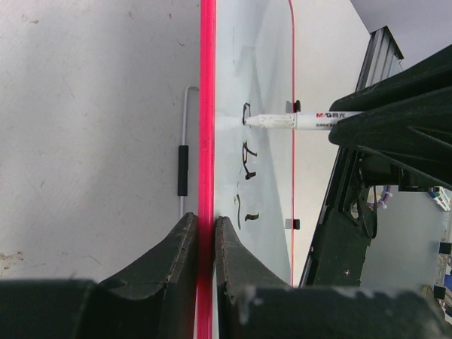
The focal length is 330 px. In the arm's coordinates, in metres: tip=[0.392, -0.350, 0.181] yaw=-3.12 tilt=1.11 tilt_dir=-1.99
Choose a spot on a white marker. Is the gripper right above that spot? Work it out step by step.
White marker: pixel (300, 120)
Where the gripper would land: (86, 212)
Gap right in the picture ≈ 0.056 m
Gap up in the picture ≈ 0.054 m
Picture right, in the arm's axes = (cos(yaw), sin(yaw)) = (cos(-3.12), sin(-3.12)) = (-1.000, -0.022)
Picture up, in the arm's axes = (-sin(yaw), cos(yaw)) = (0.022, -1.000)
Move = gap right × picture right + gap up × picture up = 0.056 × (-1.000, -0.022) + 0.054 × (0.022, -1.000) = (-0.055, -0.055) m
Target = tip + move = (0.392, -0.350) + (-0.055, -0.055) = (0.337, -0.405) m
Distance to move = √((-0.055)² + (-0.055)²) = 0.078 m
Lined up (within 0.02 m)? 0.078 ≥ 0.02, so no
